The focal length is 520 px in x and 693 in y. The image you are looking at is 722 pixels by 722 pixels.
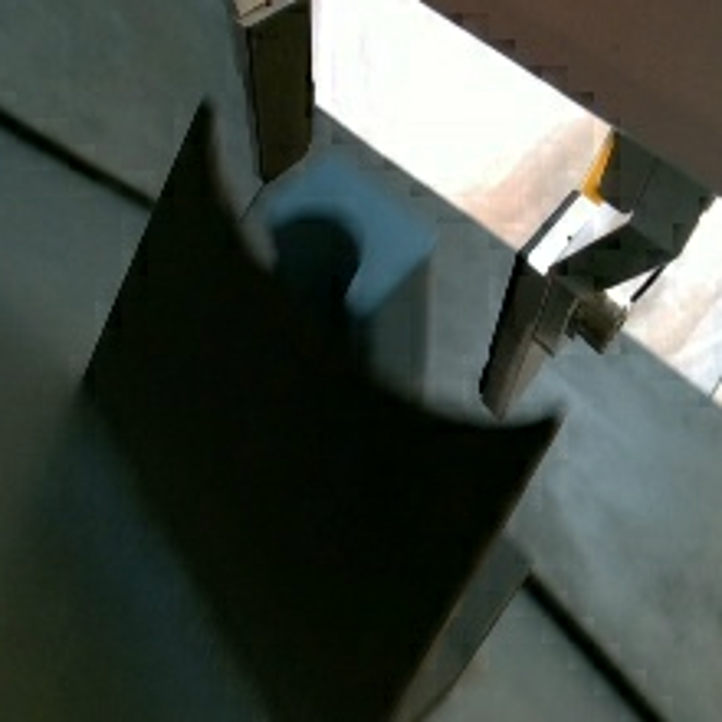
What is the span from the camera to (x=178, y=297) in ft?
0.47

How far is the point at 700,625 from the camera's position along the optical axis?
290 mm

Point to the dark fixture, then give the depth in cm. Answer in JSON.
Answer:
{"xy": [300, 461], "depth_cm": 11.7}

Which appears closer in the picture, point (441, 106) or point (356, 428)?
point (356, 428)

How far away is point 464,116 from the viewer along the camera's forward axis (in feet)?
2.10

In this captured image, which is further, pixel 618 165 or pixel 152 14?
pixel 152 14

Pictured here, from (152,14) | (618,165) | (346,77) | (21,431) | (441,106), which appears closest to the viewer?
(618,165)

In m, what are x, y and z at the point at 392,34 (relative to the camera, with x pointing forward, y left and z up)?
(0.705, -0.043, 0.338)

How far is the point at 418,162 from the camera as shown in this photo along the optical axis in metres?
0.65

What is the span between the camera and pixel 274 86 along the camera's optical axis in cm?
13.1

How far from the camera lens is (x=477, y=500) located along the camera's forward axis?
3.87 inches

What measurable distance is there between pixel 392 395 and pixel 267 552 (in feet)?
0.14

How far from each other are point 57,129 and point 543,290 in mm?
325

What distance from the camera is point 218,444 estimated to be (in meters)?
0.13

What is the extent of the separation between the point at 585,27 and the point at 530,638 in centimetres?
22.8

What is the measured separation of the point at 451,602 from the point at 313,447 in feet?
0.13

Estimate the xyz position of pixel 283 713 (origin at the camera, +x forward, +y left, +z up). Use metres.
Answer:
(0.111, 0.017, -0.057)

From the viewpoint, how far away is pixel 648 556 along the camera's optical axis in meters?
0.31
